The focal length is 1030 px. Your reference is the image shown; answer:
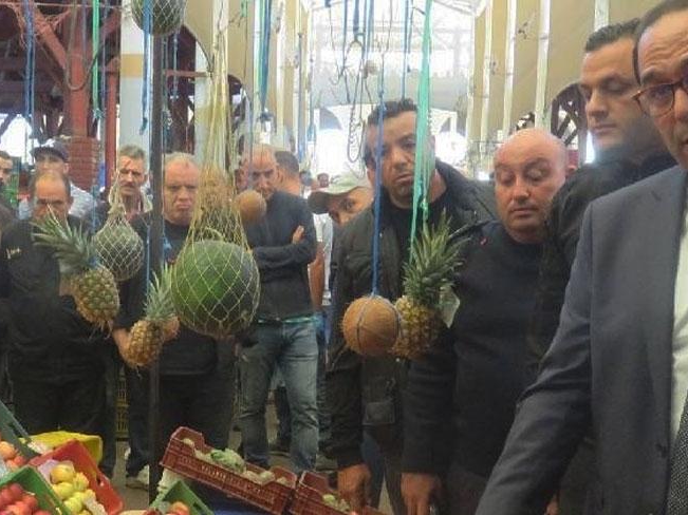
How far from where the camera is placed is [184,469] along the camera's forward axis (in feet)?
8.53

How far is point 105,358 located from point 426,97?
2.42m

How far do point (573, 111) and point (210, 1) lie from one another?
7514 millimetres

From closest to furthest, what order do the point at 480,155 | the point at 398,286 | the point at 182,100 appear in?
the point at 398,286, the point at 480,155, the point at 182,100

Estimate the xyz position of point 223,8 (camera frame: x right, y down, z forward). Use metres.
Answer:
(-0.36, -0.75, 3.13)

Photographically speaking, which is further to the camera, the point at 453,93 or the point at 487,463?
the point at 453,93

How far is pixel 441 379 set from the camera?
2526 mm

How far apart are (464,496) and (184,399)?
1838 millimetres

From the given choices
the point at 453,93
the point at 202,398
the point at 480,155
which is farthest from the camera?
the point at 453,93

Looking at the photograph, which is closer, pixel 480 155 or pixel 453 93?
pixel 480 155

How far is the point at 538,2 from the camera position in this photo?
29.1 ft

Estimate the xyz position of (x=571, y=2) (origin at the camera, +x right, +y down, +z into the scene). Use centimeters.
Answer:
(156, -175, 704)

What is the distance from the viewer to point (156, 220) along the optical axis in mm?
2719

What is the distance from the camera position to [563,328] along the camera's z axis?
4.77 feet

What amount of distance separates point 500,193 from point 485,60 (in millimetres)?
9892

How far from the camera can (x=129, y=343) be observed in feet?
9.85

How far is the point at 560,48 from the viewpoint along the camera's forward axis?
7084 millimetres

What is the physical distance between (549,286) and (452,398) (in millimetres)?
595

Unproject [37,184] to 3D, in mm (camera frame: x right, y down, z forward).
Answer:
(-1165, -279, 3952)

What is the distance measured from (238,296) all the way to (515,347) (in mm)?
670

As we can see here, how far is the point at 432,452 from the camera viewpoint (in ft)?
8.25

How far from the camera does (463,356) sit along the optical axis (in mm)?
2419

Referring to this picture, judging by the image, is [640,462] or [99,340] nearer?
[640,462]
